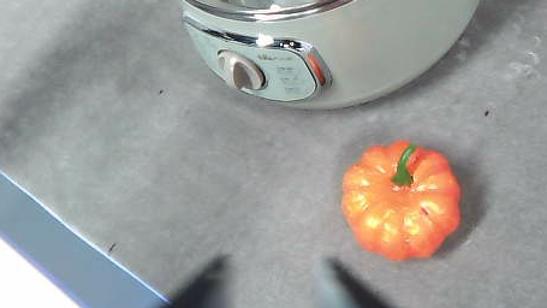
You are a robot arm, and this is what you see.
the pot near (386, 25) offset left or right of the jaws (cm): right: 7.4
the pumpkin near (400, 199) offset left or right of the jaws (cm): right: 8.3
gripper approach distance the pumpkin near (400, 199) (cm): 20.5
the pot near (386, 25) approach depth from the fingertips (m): 0.251
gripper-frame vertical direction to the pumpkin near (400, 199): down
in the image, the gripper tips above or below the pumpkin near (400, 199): below
